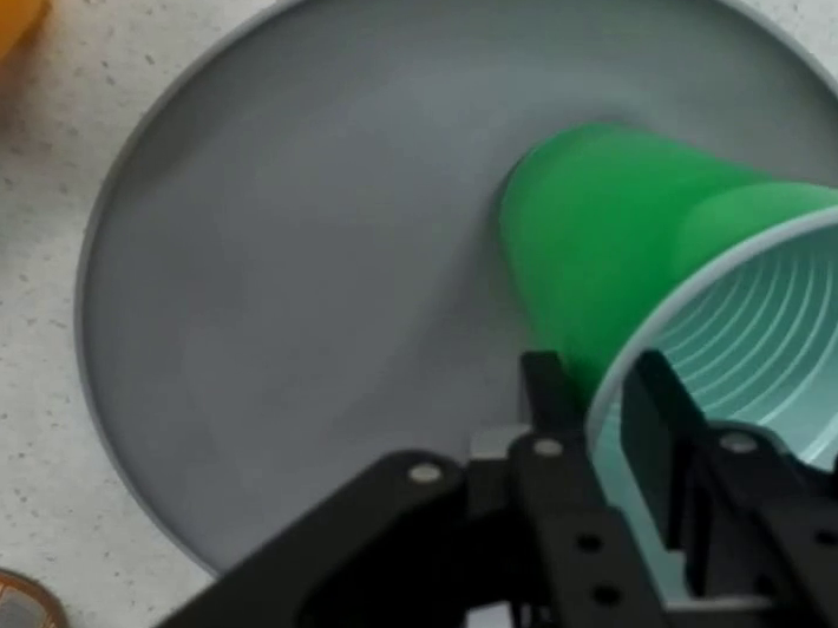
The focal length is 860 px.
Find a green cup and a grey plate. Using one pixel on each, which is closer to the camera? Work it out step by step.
Green cup: at (823, 301), depth ≈ 21.0 cm
Grey plate: at (303, 337), depth ≈ 28.6 cm
Comparison: 21.0 < 28.6
Closer to the camera: green cup
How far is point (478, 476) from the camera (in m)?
0.127
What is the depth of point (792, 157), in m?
0.254
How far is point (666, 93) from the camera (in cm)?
24.6
